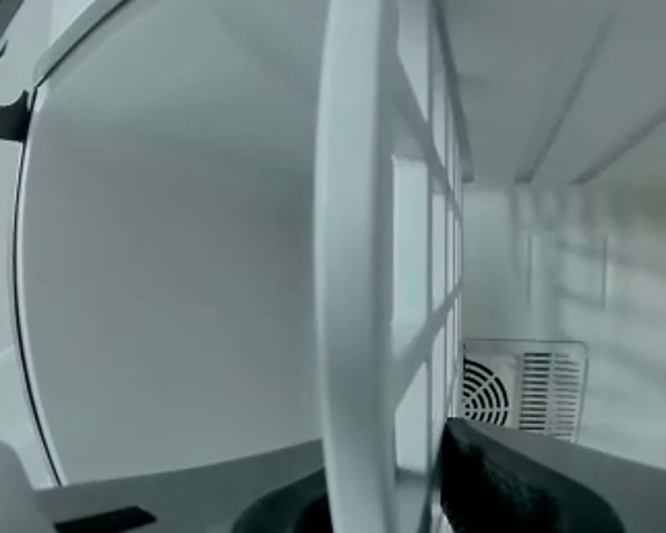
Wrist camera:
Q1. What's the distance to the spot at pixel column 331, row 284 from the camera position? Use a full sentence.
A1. From the viewpoint of this photo, the spot at pixel column 331, row 284 is 47 mm away.

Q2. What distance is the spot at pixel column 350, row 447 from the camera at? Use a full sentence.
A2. Looking through the camera, the spot at pixel column 350, row 447 is about 48 mm away.

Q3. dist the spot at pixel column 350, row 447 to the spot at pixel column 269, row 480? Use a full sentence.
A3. As the crow flies, the spot at pixel column 350, row 447 to the spot at pixel column 269, row 480 is 34 mm.

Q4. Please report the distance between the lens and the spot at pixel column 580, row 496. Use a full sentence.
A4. Seen from the camera, the spot at pixel column 580, row 496 lies at a depth of 43 mm.

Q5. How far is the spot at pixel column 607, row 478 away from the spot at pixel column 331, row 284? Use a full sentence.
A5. From the spot at pixel column 607, row 478 to the spot at pixel column 331, row 284 it is 76 mm.

